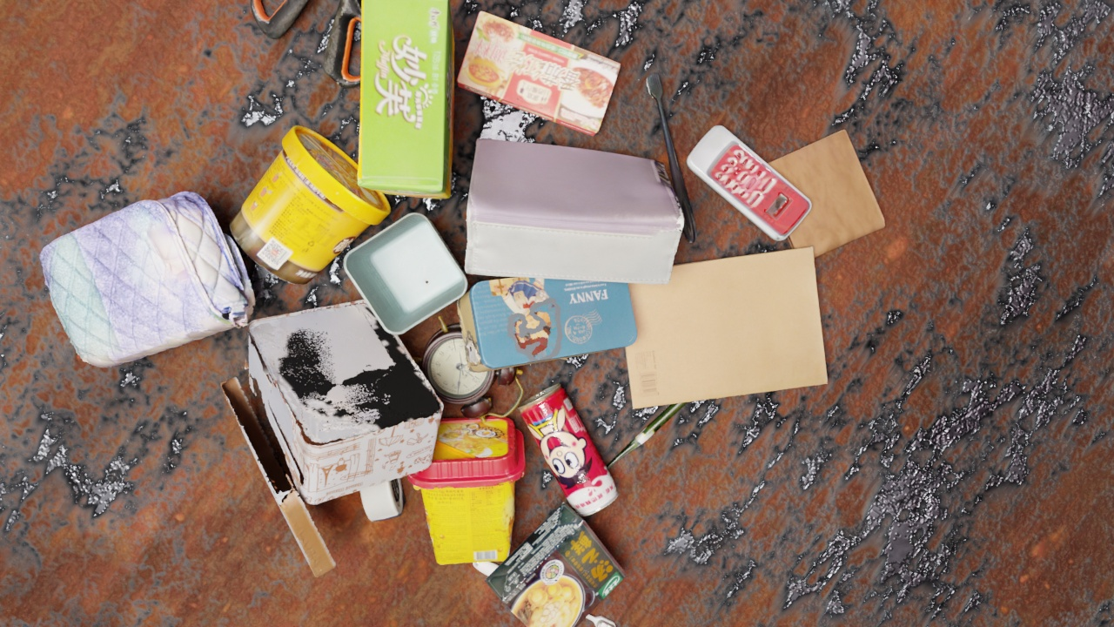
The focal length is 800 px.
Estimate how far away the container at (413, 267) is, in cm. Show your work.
Opposite edges: (380, 231), (434, 314)
Actual span ≈ 9.8 cm
Span in the image = √((434 − 380)² + (314 − 231)²) = 99 px
Distance = focal length × actual span ÷ span in the image = 800 × 9.8 ÷ 99 = 79.2 cm
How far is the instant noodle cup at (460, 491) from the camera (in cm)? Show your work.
Opposite edges: (465, 418), (465, 563)
Actual span ≈ 15.0 cm
Span in the image = 563 − 418 = 145 px
Distance = focal length × actual span ÷ span in the image = 800 × 15.0 ÷ 145 = 82.8 cm
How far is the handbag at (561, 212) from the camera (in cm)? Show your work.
Opposite edges: (466, 206), (684, 221)
Actual span ≈ 21.3 cm
Span in the image = √((684 − 466)² + (221 − 206)²) = 219 px
Distance = focal length × actual span ÷ span in the image = 800 × 21.3 ÷ 219 = 77.8 cm
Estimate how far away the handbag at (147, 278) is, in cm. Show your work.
Opposite edges: (53, 308), (239, 250)
Actual span ≈ 18.5 cm
Span in the image = √((239 − 53)² + (308 − 250)²) = 195 px
Distance = focal length × actual span ÷ span in the image = 800 × 18.5 ÷ 195 = 75.9 cm
